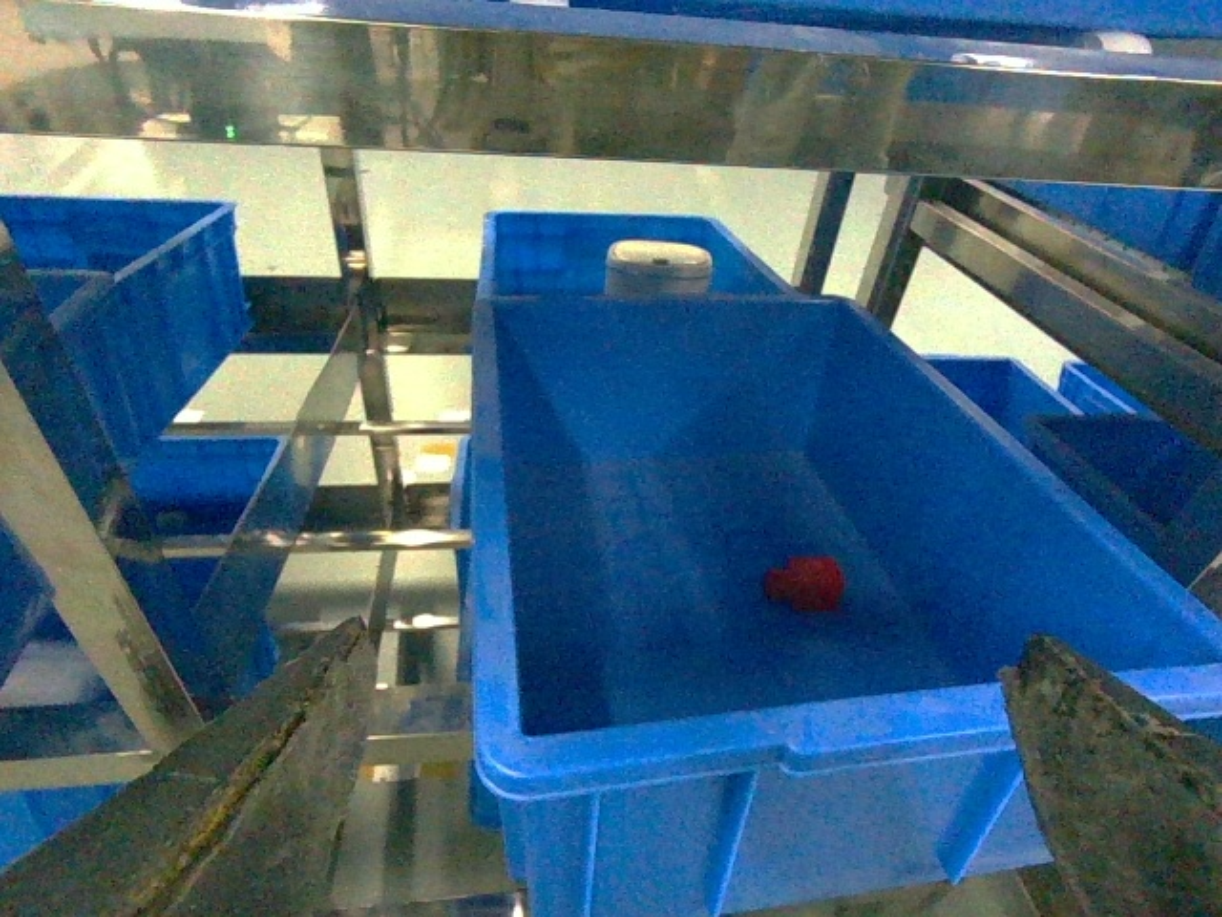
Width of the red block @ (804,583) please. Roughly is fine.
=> 4 centimeters.
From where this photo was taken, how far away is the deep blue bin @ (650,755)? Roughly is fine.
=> 28 centimeters.
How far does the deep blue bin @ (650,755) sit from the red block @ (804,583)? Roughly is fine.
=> 34 centimeters.
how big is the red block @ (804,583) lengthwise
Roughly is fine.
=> 6 centimeters.
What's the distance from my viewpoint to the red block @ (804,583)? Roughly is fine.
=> 59 centimeters.
